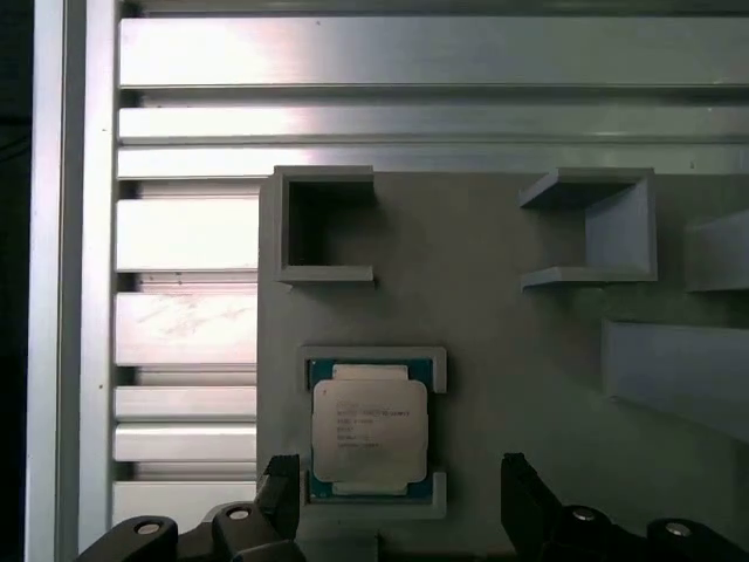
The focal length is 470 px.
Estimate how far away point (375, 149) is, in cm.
20.0
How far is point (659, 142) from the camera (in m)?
0.200
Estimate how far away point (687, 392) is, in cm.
14.2
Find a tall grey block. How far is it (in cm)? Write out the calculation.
Pixel: (614, 198)
Opposite edges: (585, 169), (589, 284)
Size in the image = √((589 - 585)² + (284 - 169)²) = 115 px
Real size ≈ 3.8 cm
Distance = focal length · real size / size in the image = 470 · 3.8 / 115 = 15.5 cm
